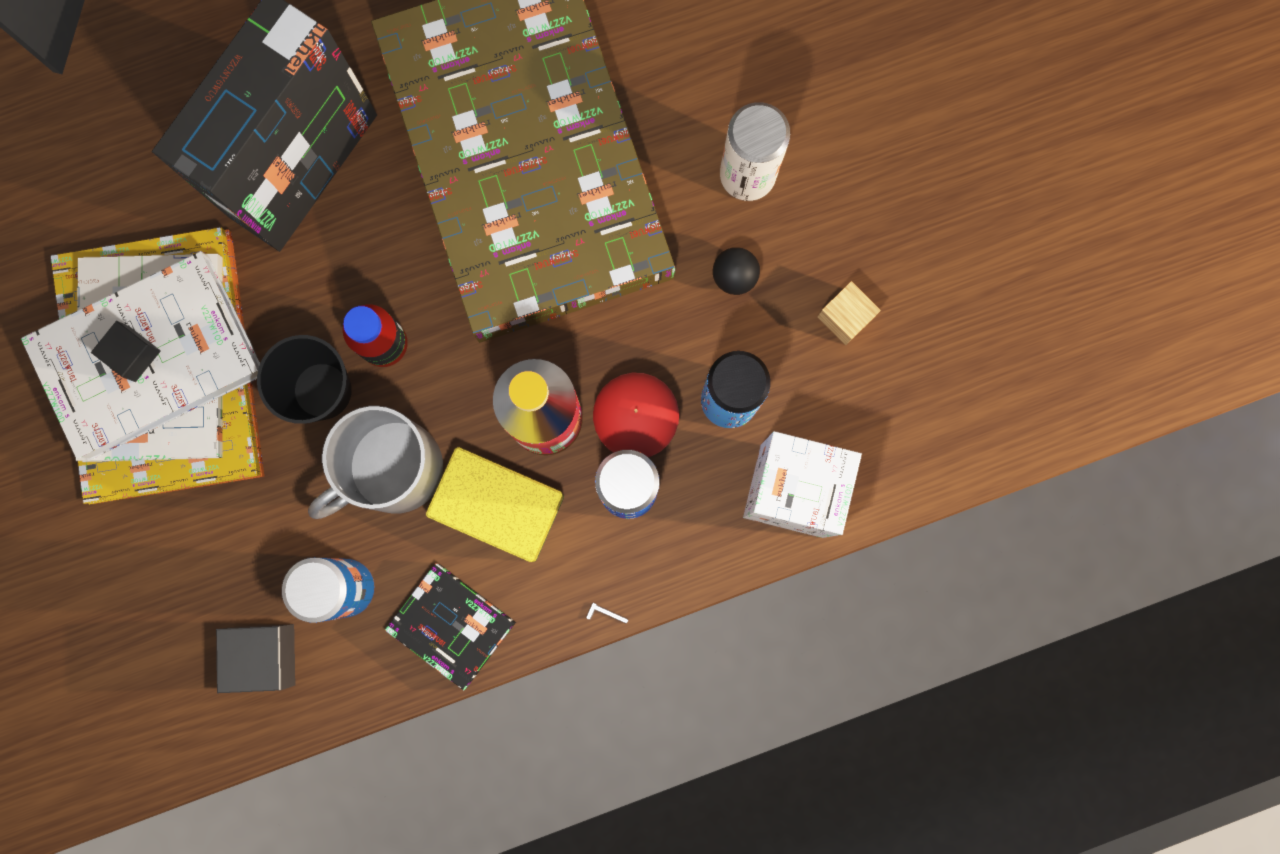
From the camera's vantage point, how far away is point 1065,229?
1.340 metres

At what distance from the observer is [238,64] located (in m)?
1.132

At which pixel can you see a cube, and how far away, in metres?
[848,313], 1.294 metres

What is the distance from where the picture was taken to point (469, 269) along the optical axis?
128.2 cm

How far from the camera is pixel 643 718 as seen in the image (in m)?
2.167

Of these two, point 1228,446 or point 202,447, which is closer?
point 202,447

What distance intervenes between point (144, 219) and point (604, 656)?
1079mm

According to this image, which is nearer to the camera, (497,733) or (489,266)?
(489,266)

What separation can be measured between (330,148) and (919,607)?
4.114 feet

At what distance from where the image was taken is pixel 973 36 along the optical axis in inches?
53.49

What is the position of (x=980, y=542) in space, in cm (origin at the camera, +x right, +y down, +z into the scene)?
(52.3, 17.7, 219.4)

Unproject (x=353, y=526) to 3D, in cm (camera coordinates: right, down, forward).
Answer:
(-26.3, 9.1, 131.3)

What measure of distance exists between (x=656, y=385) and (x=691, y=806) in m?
0.869

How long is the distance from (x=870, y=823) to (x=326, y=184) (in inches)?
32.80

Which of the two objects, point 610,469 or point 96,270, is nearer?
point 610,469

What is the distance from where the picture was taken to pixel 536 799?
2156 mm

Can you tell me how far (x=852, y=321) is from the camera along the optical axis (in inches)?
50.93

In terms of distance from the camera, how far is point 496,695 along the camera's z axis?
2.171 metres
